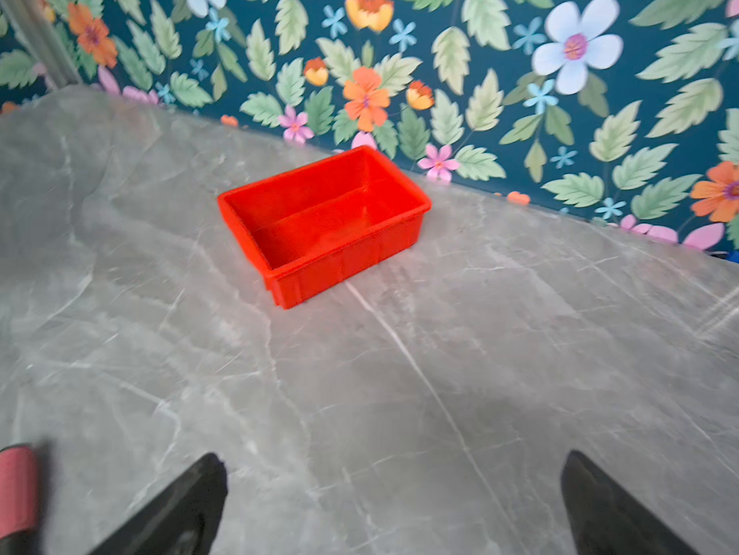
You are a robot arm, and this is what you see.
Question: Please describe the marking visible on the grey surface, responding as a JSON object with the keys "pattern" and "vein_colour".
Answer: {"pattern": "marble-like veining", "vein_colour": "white"}

Question: Depth to the pink handle at <12, 494>, please.
Answer: The camera is 23 centimetres from the pink handle at <12, 494>.

Question: What depth would a depth sensor at the camera report for the point at <424, 221>?
Answer: It's 45 centimetres away.

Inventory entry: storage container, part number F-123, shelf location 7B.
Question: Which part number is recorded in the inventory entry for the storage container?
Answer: F-123

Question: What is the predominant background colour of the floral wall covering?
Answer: Dark teal blue

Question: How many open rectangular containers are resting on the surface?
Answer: One container

